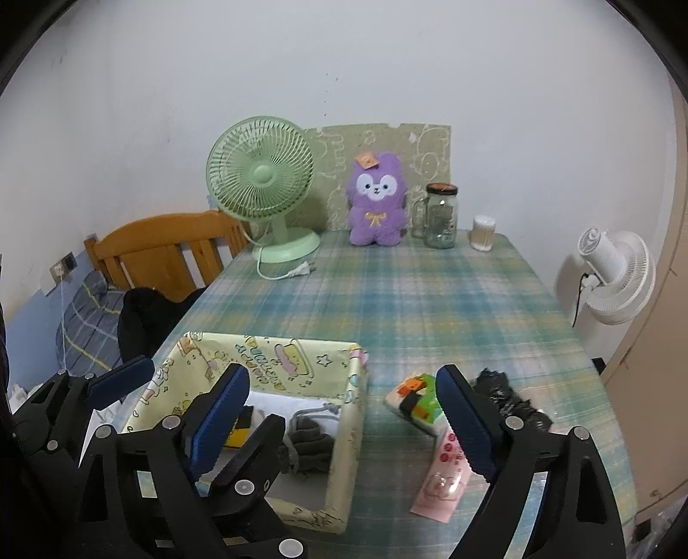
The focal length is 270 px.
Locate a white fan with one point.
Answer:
(612, 275)

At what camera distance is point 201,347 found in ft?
0.868

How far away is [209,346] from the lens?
26.1 centimetres

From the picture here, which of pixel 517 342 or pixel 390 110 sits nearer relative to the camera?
pixel 517 342

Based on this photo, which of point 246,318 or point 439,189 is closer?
point 246,318

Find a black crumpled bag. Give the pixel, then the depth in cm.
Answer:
(509,397), 20.6 cm

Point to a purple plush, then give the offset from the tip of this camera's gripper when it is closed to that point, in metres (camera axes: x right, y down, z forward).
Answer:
(378,200), offset (0.080, -0.249, 0.427)

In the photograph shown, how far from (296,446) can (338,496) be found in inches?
3.39

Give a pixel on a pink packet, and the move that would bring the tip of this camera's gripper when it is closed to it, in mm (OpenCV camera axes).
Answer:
(443, 477), offset (91, 127, 56)

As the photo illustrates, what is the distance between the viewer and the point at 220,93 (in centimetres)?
50.0

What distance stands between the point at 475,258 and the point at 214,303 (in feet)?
1.833

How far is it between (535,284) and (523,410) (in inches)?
13.88

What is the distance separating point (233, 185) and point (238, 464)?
1.586ft

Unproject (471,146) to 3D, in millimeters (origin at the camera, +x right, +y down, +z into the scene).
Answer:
(320, -372, 524)

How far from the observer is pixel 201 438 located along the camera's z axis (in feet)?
0.223

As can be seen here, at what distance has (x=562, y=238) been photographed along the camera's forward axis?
1.961 feet

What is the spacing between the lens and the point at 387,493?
19.7 centimetres

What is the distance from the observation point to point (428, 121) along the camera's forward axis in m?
0.510

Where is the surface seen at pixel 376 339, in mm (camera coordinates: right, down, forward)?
(49, 60, 369)

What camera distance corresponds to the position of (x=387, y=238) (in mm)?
592

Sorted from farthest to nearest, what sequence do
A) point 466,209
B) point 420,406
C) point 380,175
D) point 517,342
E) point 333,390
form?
point 466,209 → point 380,175 → point 517,342 → point 333,390 → point 420,406

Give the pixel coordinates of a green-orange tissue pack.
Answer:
[415,397]

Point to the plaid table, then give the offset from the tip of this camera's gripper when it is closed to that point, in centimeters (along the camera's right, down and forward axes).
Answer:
[430, 293], offset (15.2, -4.2, 31.3)
